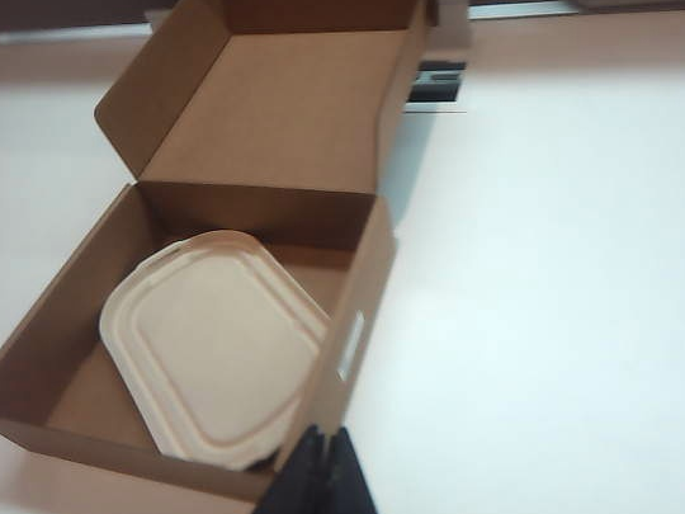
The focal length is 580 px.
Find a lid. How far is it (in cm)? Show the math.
Position in the image: (212, 344)
Opposite edges: (132, 397), (314, 301)
Size in pixels = √((314 - 132)² + (397 - 301)²) = 206 px
Actual size ≈ 12.8 cm
Depth = focal length × actual size / size in pixels = 580 × 12.8 / 206 = 36.0 cm
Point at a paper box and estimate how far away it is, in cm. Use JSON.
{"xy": [364, 306], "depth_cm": 35.9}
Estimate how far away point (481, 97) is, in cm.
52.6
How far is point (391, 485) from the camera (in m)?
0.314
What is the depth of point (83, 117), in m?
0.640
